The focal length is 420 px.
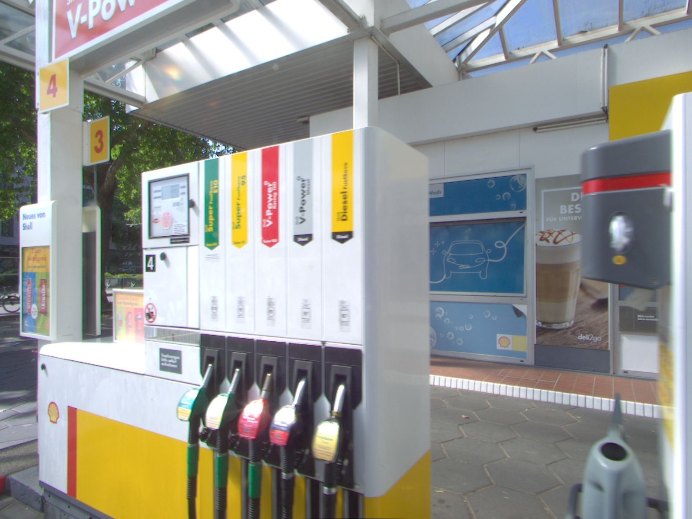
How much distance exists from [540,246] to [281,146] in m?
5.60

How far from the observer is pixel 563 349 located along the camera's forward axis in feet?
19.1

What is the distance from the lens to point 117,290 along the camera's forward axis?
262cm

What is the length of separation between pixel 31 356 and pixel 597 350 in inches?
374

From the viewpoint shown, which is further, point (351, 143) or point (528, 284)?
point (528, 284)

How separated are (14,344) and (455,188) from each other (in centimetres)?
956

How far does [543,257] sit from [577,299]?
0.70 metres

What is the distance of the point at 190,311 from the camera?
17.6 meters

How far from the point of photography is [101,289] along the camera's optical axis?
118 inches

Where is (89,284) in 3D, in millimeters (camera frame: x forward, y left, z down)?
(3056, 1822, 174)

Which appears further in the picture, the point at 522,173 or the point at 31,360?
the point at 31,360

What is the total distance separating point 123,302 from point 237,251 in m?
1.26

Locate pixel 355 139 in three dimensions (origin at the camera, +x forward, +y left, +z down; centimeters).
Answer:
(137, -3, -37)

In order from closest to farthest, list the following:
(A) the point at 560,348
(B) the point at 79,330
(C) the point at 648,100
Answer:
(C) the point at 648,100
(B) the point at 79,330
(A) the point at 560,348

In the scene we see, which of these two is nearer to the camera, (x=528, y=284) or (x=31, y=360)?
(x=528, y=284)

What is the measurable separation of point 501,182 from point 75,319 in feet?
18.5

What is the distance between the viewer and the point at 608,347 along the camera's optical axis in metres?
5.55

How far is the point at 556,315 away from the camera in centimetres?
591

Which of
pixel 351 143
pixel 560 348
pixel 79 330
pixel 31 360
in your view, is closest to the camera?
pixel 351 143

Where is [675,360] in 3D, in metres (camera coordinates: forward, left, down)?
(5.19, -4.11, 1.21)

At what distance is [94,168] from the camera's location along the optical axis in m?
3.15

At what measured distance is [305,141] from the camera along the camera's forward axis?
1.38m

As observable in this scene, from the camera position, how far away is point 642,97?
1.07 meters
